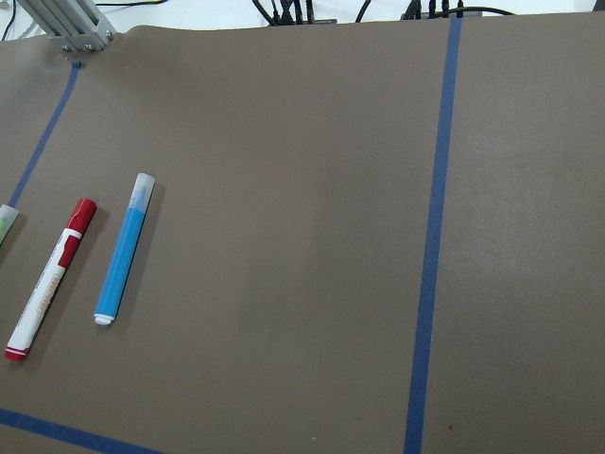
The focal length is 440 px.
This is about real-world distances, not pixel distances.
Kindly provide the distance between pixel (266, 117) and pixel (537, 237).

about 0.245m

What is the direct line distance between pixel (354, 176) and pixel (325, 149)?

about 0.038m

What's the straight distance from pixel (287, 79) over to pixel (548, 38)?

about 0.228m

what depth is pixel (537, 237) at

about 0.300m

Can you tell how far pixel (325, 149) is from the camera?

about 0.371m

